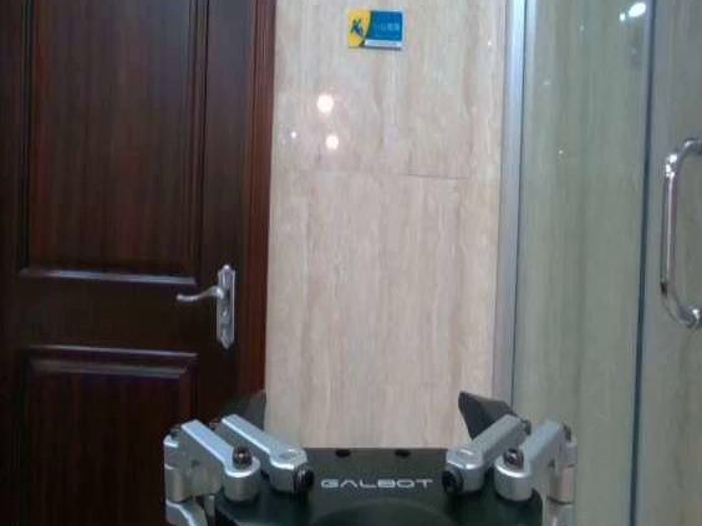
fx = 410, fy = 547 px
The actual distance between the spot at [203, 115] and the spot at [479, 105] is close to 63.7 centimeters.
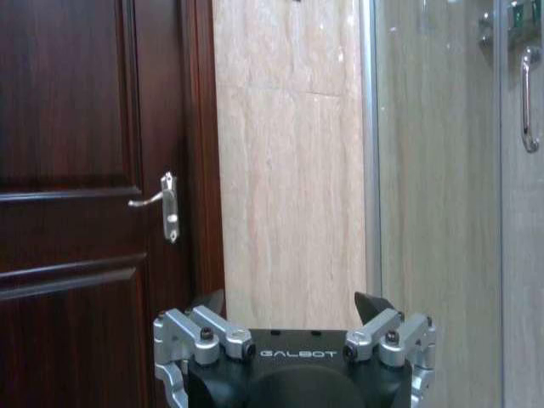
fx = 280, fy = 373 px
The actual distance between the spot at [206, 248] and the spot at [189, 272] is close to 12.3 centimeters.
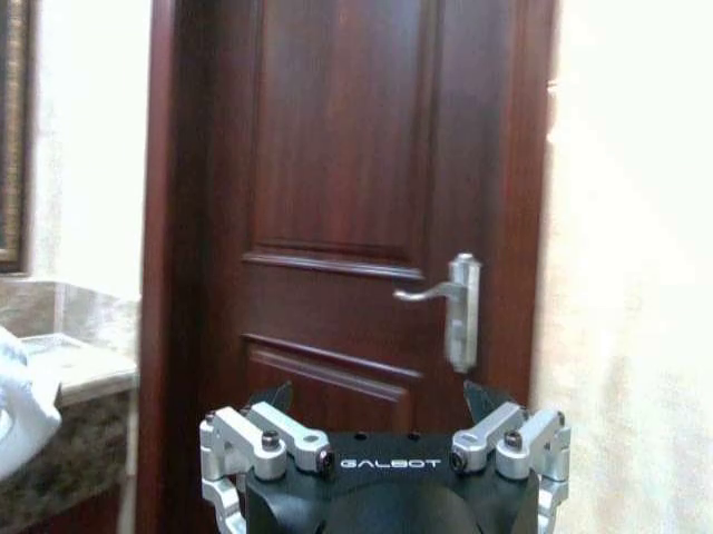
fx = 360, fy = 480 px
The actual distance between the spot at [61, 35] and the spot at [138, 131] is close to 33.2 centimeters.
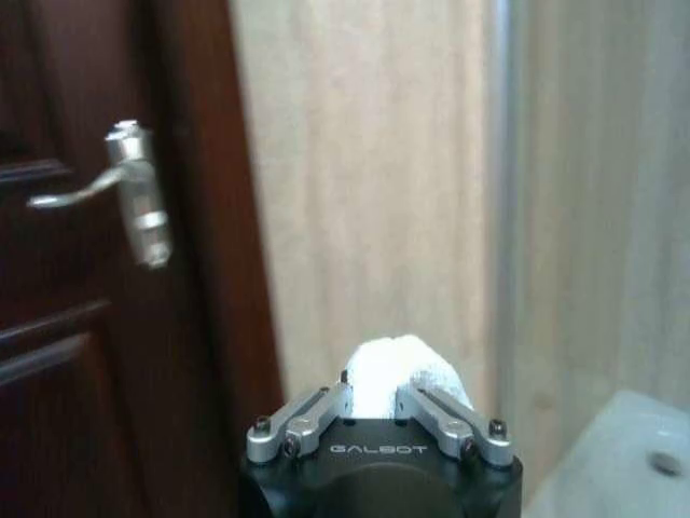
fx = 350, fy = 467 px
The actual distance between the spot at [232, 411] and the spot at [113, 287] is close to 20.1 centimeters.
